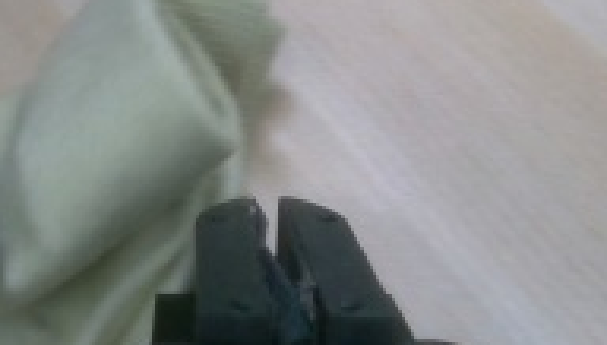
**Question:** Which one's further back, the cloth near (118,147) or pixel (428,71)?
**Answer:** pixel (428,71)

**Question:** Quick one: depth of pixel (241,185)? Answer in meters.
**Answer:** 0.129 meters

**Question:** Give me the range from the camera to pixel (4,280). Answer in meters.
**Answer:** 0.087 meters

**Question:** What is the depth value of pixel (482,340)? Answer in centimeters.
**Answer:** 11.8 centimeters

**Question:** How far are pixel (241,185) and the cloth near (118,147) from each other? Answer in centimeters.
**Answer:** 3.8 centimeters

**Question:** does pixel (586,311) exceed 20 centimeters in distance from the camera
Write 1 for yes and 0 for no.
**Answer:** 0

